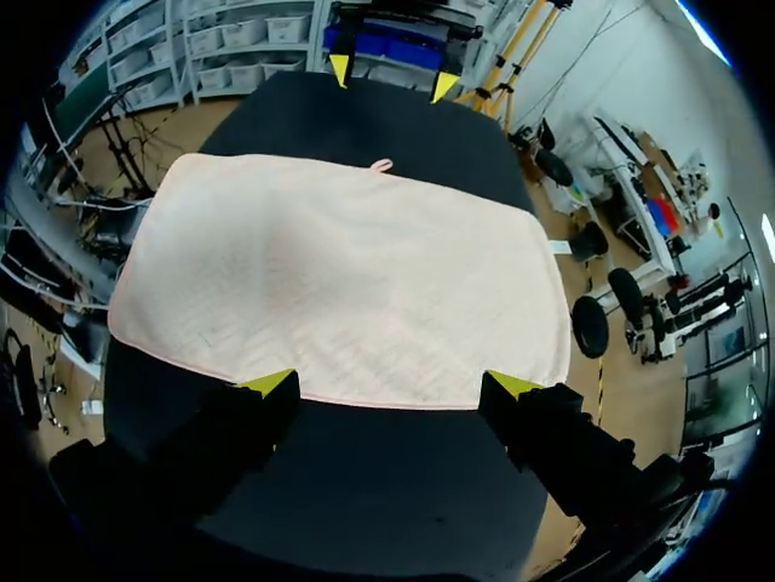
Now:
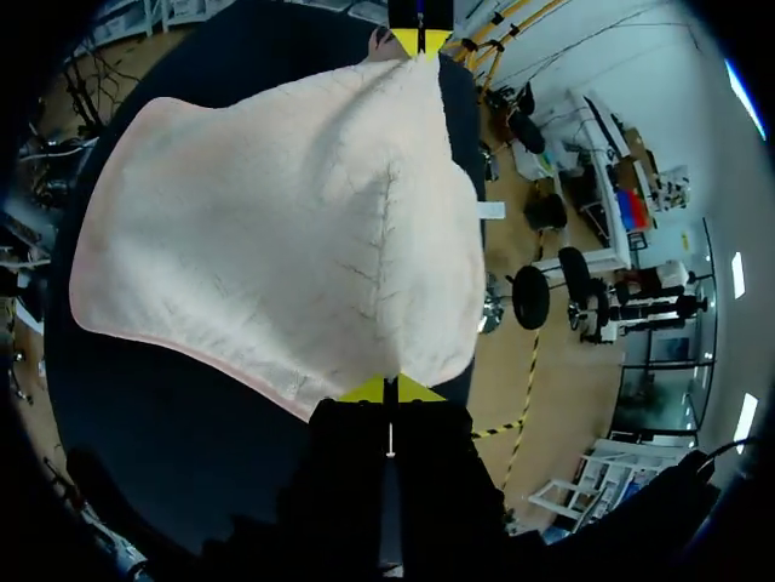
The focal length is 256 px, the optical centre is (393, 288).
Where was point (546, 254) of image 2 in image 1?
[595, 282]
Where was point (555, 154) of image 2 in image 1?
[582, 182]
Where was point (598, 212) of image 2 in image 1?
[634, 229]
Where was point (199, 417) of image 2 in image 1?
[299, 458]
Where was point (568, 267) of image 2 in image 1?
[619, 289]
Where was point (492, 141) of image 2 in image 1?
[525, 183]
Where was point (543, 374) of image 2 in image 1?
[610, 404]
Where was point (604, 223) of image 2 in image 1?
[642, 237]
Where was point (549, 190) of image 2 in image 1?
[585, 220]
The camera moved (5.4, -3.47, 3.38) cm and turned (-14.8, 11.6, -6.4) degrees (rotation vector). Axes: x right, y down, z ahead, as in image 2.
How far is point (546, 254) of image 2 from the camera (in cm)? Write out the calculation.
Match in image 1: (595, 282)
Lens distortion: too large to triangulate
Estimated depth ≈ 165.9 cm
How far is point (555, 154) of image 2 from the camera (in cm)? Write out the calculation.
Match in image 1: (582, 182)
Lens distortion: too large to triangulate
Estimated depth ≈ 168.6 cm
